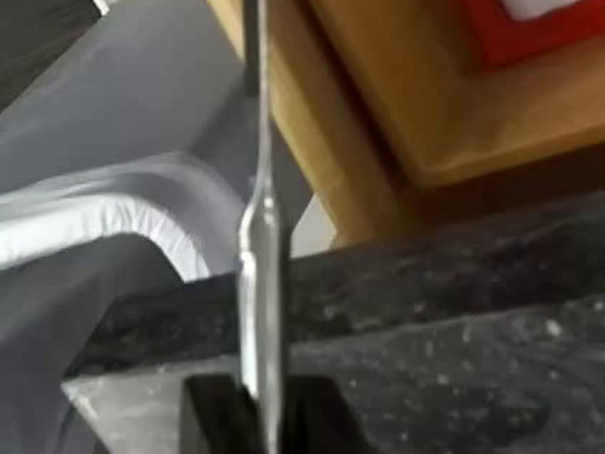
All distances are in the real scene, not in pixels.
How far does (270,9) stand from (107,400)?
4.61 inches

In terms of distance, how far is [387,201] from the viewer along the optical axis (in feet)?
1.109

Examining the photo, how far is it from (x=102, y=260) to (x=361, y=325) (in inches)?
26.84

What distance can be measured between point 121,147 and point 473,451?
14.64 inches

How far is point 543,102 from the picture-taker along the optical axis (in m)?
0.330

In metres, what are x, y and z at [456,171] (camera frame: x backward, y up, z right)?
(-0.328, 0.015, 0.043)

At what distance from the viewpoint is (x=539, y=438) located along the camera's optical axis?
0.243 m

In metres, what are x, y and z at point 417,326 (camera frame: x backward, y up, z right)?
(-0.239, -0.022, 0.024)

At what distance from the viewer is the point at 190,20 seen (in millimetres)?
768

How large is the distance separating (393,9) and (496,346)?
0.135 metres

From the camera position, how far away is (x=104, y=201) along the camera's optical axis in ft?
1.589

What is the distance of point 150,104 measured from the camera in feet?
2.062

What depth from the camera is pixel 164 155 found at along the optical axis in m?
0.525

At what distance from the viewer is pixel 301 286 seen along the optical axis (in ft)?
0.898

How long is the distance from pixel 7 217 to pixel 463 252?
31.6cm

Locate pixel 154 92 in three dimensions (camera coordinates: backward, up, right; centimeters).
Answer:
(-65.0, 8.2, -9.1)

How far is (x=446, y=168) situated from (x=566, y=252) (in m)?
0.096

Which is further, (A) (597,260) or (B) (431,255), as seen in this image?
(B) (431,255)

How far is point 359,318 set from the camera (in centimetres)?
25.1
